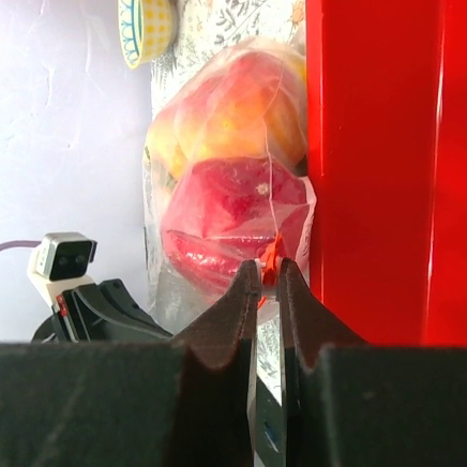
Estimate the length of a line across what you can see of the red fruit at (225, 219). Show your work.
Actual size ≈ 7.5 cm
Endpoints: (164, 251), (304, 180)
Apparent size = √((304 − 164)² + (251 − 180)²) = 157 px
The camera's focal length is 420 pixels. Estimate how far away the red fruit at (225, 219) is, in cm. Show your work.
Distance from the camera = focal length × actual size ÷ apparent size = 420 × 7.5 ÷ 157 = 20.1 cm
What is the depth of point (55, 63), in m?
0.622
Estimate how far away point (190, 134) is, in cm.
25.5
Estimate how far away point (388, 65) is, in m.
0.207
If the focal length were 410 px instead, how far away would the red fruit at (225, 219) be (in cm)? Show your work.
Distance from the camera = focal length × actual size ÷ apparent size = 410 × 7.5 ÷ 157 = 19.6 cm
